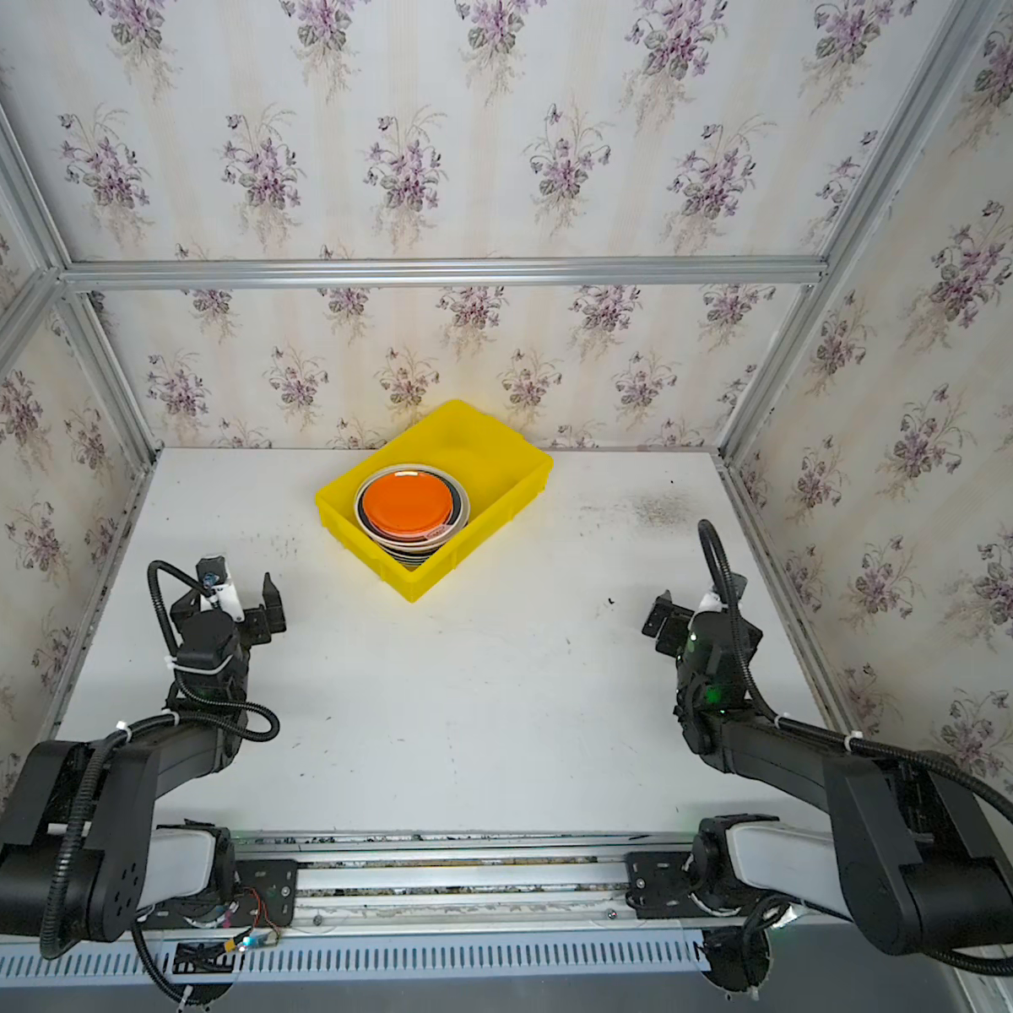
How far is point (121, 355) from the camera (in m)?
1.138
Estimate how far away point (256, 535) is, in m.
1.098
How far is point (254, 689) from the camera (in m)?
0.911
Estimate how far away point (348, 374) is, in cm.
117.5
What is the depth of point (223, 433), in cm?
124.4
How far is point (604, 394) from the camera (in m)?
1.213
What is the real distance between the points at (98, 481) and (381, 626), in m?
0.584
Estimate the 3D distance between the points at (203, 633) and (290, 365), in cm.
63.2
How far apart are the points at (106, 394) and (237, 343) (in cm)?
25.2
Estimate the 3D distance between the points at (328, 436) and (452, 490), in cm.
32.9
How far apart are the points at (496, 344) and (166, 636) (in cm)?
76.8
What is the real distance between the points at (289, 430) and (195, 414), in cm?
18.7
